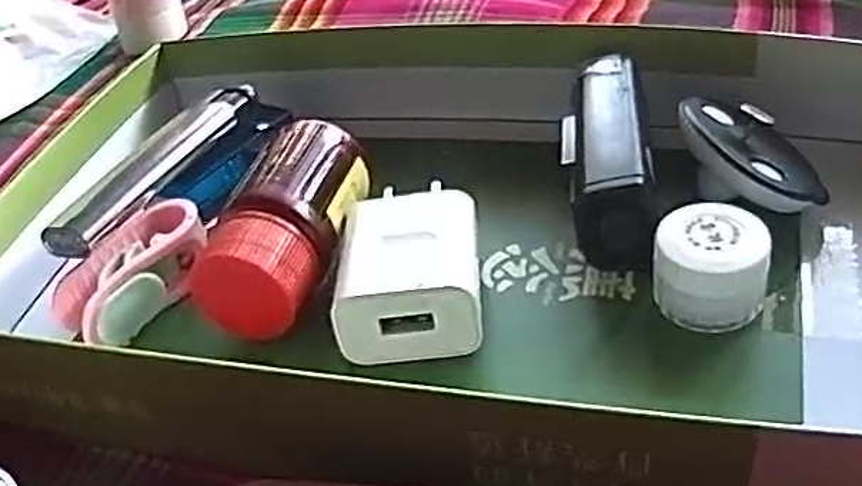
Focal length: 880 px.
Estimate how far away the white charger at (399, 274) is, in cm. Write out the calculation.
Actual size ≈ 3.2 cm
Opposite edges: (337, 278), (479, 270)
Size in the image = √((479 - 337)² + (278 - 270)²) = 142 px
Depth = focal length · actual size / size in the image = 880 · 3.2 / 142 = 19.8 cm
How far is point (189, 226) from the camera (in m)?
0.224
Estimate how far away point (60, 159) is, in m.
0.241
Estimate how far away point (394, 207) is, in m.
0.215
